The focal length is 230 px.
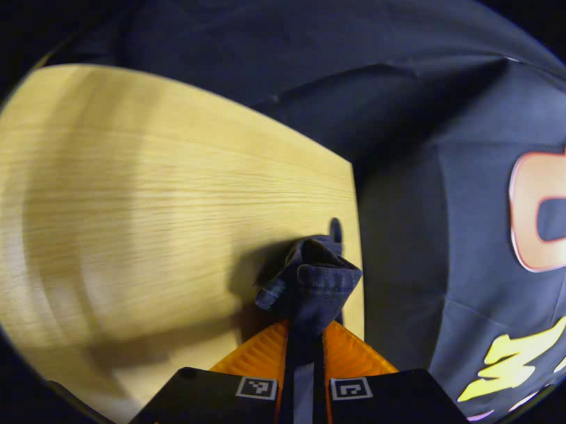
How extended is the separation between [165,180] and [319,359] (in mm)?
134

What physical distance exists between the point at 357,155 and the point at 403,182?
0.11 m

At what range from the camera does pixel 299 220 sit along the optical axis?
23.3 centimetres

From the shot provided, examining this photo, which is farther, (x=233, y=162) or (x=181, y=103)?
(x=233, y=162)

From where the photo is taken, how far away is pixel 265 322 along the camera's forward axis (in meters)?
0.16

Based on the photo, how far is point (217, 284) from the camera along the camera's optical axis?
5.26 inches

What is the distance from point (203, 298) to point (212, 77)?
19.03 inches

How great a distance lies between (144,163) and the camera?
0.337ft

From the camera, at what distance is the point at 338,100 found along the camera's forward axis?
0.42 meters

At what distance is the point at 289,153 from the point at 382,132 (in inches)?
10.38

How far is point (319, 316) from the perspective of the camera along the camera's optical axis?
11.4cm

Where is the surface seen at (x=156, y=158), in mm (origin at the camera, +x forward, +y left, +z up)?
(109, 72, 36)

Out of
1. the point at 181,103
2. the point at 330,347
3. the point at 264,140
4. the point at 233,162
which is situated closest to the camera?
the point at 330,347

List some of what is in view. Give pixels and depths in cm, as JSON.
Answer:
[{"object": "dark jeans", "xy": [312, 282], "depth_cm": 11.4}, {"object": "wooden table", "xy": [146, 205], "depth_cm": 10.3}]

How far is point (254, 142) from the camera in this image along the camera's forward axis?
18.4 centimetres

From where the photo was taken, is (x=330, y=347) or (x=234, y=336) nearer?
(x=330, y=347)

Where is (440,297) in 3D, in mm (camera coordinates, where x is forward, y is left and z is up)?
(309, -291, -177)

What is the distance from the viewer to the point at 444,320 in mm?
296
